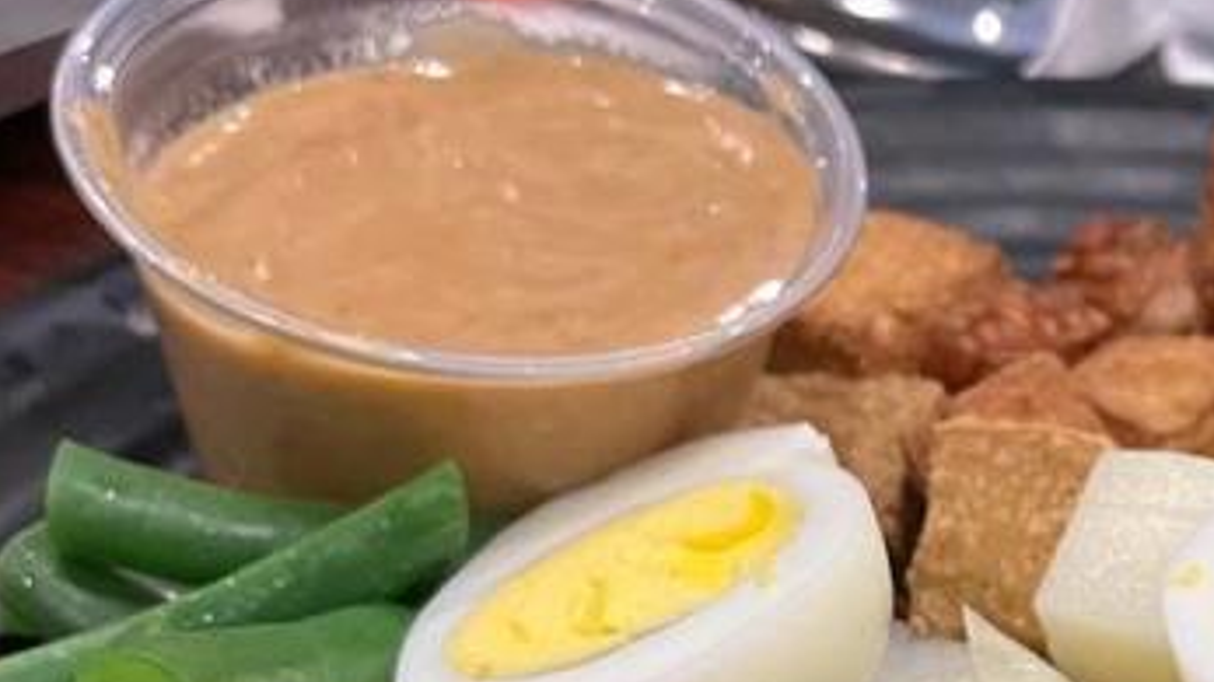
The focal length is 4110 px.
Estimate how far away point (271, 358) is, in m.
0.372
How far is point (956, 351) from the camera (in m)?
0.416
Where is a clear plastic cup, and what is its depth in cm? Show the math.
Position in the image: (372, 19)
Edge pixels: (50, 82), (806, 299)
Apparent size = √((806 − 50)² + (299 − 82)²) = 787 px
Actual size ≈ 7.5 cm
Depth = focal length × actual size / apparent size = 4110 × 7.5 / 787 = 39.2 cm
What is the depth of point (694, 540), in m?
0.355
